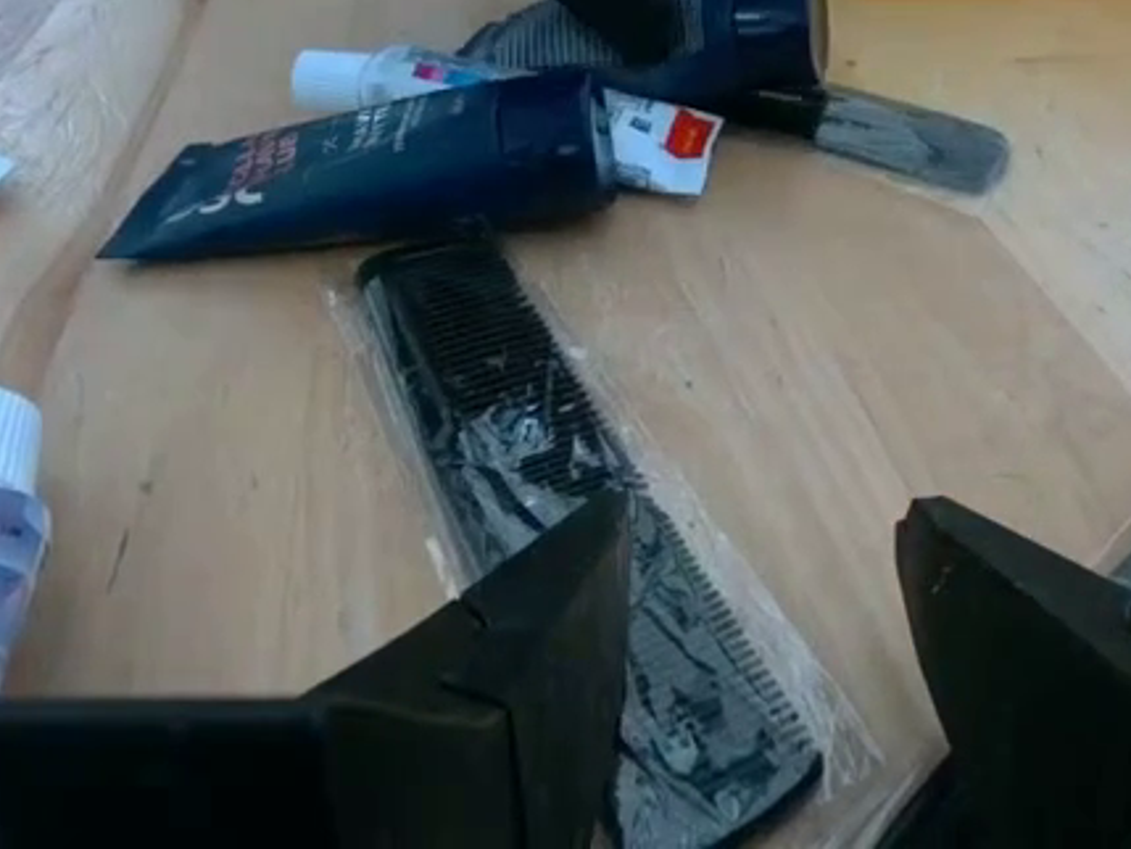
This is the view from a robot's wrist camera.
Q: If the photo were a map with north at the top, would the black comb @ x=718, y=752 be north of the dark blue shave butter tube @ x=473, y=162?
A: no
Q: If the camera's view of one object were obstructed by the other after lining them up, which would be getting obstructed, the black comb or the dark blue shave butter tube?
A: the dark blue shave butter tube
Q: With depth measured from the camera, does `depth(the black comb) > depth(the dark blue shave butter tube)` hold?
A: no
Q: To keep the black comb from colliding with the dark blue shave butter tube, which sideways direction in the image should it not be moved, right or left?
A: left
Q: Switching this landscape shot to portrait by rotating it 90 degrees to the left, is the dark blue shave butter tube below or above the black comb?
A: below
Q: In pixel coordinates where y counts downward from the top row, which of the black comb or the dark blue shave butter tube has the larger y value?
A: the black comb
